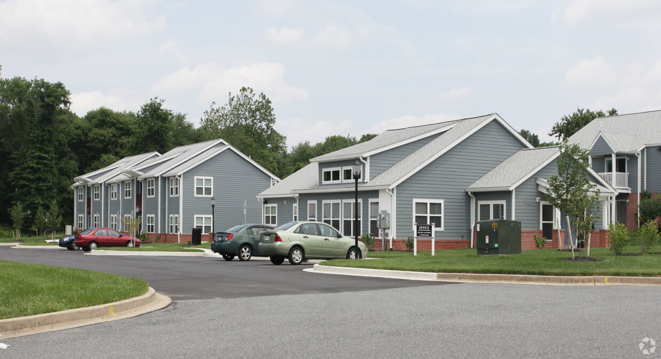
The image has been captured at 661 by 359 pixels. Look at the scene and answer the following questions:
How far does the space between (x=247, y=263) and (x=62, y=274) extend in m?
9.75

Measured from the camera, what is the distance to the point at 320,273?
1978 centimetres

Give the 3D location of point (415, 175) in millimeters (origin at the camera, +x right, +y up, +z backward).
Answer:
(4197, 197, -32000)

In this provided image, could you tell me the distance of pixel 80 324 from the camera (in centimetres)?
997

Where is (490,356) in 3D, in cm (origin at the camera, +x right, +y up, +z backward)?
(182, -202, -741)

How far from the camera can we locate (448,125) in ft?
123

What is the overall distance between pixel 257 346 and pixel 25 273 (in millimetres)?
9942

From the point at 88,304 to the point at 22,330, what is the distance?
156 cm

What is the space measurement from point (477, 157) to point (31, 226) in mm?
58971

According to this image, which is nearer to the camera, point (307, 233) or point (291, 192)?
point (307, 233)

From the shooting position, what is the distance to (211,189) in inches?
2056

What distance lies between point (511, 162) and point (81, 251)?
2576cm

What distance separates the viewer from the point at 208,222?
51719 millimetres

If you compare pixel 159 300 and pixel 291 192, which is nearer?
pixel 159 300

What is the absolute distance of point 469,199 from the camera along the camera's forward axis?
3366cm

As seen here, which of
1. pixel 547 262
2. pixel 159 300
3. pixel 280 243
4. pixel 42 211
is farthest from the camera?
pixel 42 211

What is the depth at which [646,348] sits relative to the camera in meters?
7.81

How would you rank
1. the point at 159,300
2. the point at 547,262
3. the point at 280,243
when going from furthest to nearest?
the point at 280,243
the point at 547,262
the point at 159,300

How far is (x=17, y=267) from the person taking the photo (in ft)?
57.8

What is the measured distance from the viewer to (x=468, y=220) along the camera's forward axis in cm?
3341

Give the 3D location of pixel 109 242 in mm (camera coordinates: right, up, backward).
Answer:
(-13821, -3946, -40625)

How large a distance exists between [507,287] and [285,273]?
23.0ft

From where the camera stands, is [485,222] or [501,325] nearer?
[501,325]
